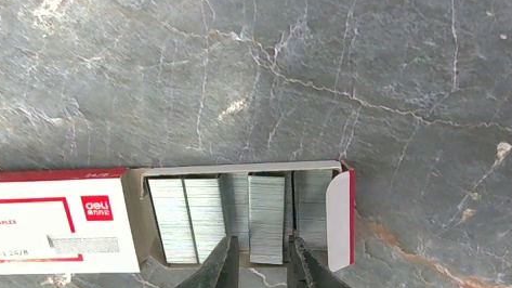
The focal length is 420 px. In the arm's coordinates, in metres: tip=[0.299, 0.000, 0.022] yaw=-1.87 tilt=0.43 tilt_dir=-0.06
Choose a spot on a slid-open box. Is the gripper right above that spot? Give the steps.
Slid-open box: pixel (64, 221)
Where the gripper would land: (263, 233)
Gap right in the image ≈ -0.071 m
Gap up in the image ≈ 0.007 m
Image right, in the arm's axes = (cos(yaw), sin(yaw)) = (cos(-1.87), sin(-1.87)) = (-0.295, -0.956)
Image up, in the arm's axes = (-sin(yaw), cos(yaw)) = (0.956, -0.295)
Move = gap right × image right + gap up × image up = -0.071 × (-0.295, -0.956) + 0.007 × (0.956, -0.295) = (0.028, 0.066) m
Goal = tip + move = (0.299, 0.000) + (0.028, 0.066) = (0.327, 0.066) m
Distance to move = √(0.028² + 0.066²) = 0.072 m
Lined up (within 0.02 m)? 0.072 ≥ 0.02, so no
